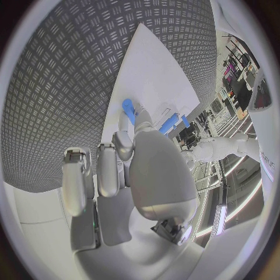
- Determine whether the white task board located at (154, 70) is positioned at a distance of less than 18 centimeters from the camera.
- Yep
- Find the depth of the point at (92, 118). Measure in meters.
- I'd say 0.107 meters.
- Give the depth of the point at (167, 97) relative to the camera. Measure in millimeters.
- Maybe 148 millimeters.
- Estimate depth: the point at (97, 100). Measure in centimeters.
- About 8.8 centimeters.
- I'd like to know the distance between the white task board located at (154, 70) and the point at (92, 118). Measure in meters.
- My estimate is 0.104 meters.
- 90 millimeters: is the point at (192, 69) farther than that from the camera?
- Yep
